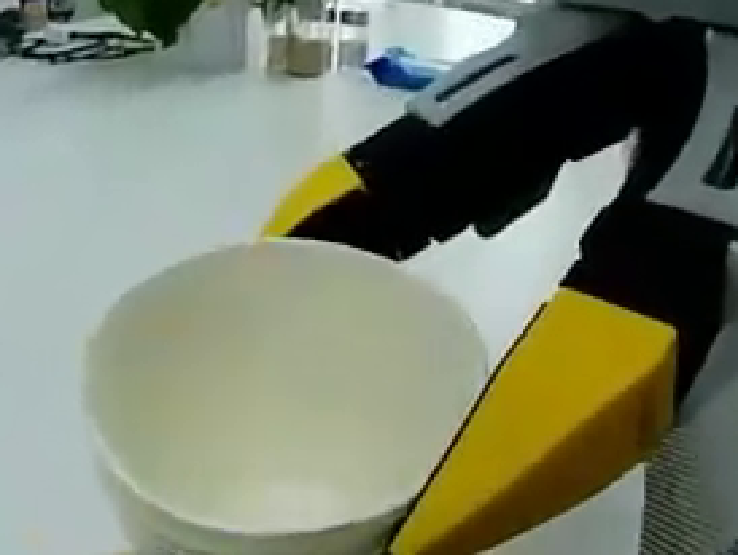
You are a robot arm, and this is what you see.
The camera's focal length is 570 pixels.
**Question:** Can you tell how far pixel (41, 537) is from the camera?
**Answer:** 0.169 m

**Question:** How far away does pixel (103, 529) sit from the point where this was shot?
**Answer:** 0.179 m

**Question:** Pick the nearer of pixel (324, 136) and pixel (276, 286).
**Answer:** pixel (276, 286)

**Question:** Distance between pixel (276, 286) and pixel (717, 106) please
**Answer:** 0.101 m

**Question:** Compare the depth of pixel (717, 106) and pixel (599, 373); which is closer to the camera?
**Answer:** pixel (599, 373)

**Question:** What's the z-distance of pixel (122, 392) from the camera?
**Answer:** 0.090 m

